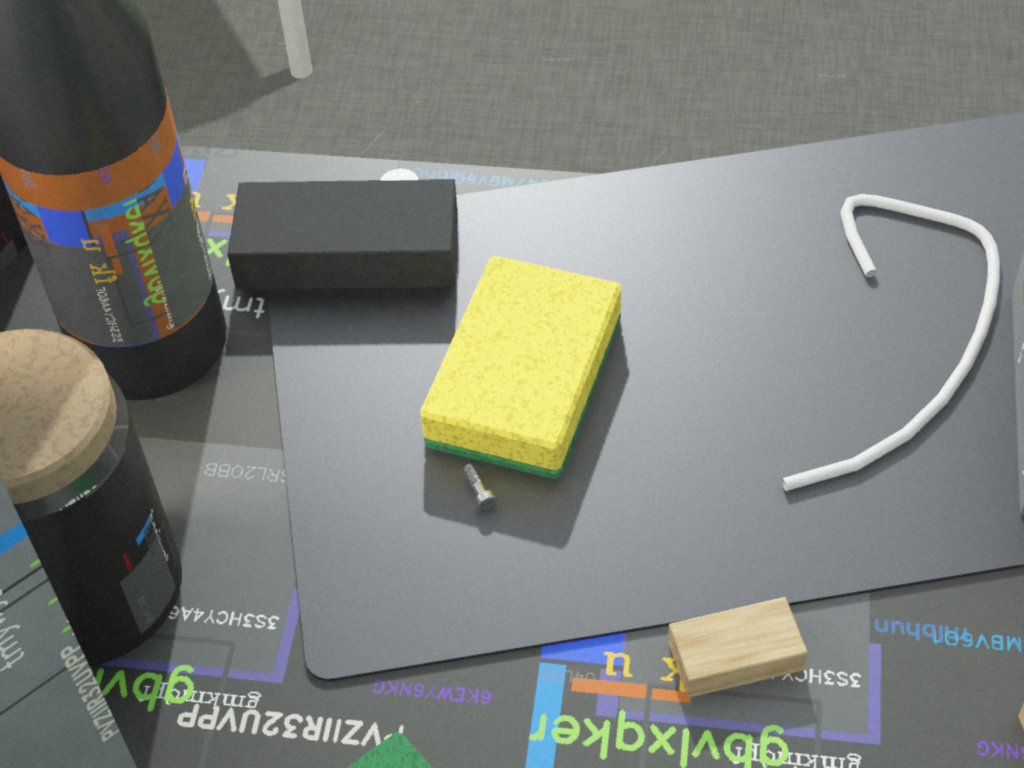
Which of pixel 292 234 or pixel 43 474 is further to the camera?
pixel 292 234

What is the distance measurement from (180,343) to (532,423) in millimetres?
170

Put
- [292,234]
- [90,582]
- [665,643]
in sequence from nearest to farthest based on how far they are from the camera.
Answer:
1. [90,582]
2. [665,643]
3. [292,234]

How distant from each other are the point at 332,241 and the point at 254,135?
4.555 feet

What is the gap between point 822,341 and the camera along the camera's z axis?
0.828m

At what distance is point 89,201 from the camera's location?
0.721 metres

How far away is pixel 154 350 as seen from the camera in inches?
31.52

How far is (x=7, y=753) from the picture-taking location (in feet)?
1.779

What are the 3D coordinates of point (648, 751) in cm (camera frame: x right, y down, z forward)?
(5.5, 14.8, 70.4)

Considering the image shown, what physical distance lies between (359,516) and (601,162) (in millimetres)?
1411

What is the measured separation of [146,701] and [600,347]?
25.6 cm

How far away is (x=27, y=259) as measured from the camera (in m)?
0.885

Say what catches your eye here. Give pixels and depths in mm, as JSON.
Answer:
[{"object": "block", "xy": [737, 647], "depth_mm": 714}, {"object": "box", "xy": [344, 234], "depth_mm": 847}]

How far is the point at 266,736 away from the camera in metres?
0.715

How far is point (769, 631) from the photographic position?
0.718 meters

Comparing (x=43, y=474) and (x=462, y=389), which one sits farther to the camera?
(x=462, y=389)

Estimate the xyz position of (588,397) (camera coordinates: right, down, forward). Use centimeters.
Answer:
(3.5, 0.6, 80.6)

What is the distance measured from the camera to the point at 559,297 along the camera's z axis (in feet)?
2.681
